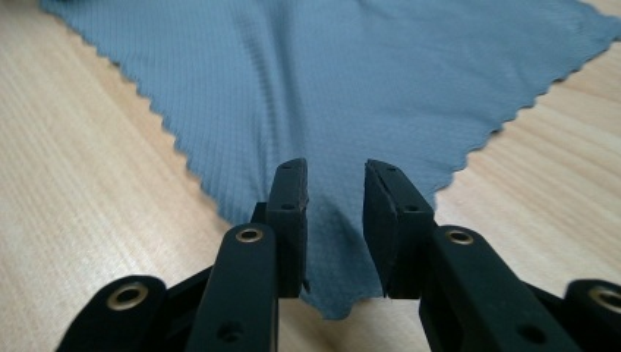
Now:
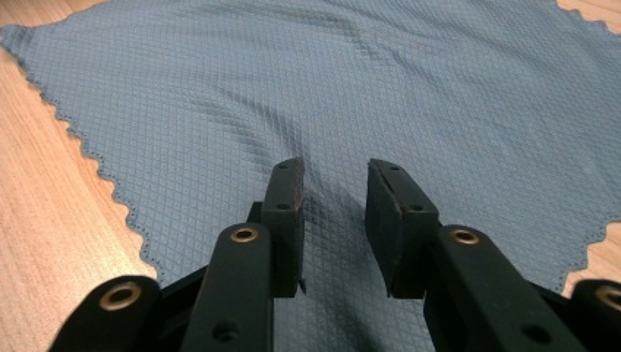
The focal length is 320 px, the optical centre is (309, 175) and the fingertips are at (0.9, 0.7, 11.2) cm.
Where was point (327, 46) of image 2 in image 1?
out of view
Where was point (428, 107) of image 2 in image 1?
[384, 38]
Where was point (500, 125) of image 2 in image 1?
[441, 49]
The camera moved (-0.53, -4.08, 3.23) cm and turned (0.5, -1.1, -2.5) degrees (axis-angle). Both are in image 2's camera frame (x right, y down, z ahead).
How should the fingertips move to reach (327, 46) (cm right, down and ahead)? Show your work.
Match in image 1: out of view, so can't triangulate
Estimated depth ≈ 15.8 cm
Right of the camera = (x − centre x) × depth ÷ focal length = (327 − 309) × 15.8 ÷ 320 = 0.9 cm
Down from the camera = (y − centre y) × depth ÷ focal length = (46 − 175) × 15.8 ÷ 320 = -6.4 cm
Offset = (right, down, depth) − fingertips = (0.9, -6.4, 15.8) − (0.9, 0.7, 11.2) = (0.0, -7.1, 4.6) cm
Between the fingers? no
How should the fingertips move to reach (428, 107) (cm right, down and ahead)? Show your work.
Match in image 1: (384, 38)
Lens distortion: small
Corrected for the turn = (384, 38) rotated by (-0.5, 1.1, 2.5) degrees = (396, 44)
Parallax in y = 44 − 107 = -63 px
Pixels from centre = 44 − 175 = -131 px
Depth = (focal length × move down − pixels from centre × move ahead) ÷ parallax = (320 × (-4.08) − (-131) × 3.23) ÷ (-63) = (-1305.6 − (-423.13)) ÷ (-63) = -882.47 ÷ (-63) = 14.0 cm
Right of the camera = (x − centre x) × depth ÷ focal length = (428 − 309) × 14.0 ÷ 320 = 5.2 cm
Down from the camera = (y − centre y) × depth ÷ focal length = (107 − 175) × 14.0 ÷ 320 = -3.0 cm
Offset = (right, down, depth) − fingertips = (5.2, -3.0, 14.0) − (0.9, 0.7, 11.2) = (4.3, -3.7, 2.8) cm
Between the fingers? no
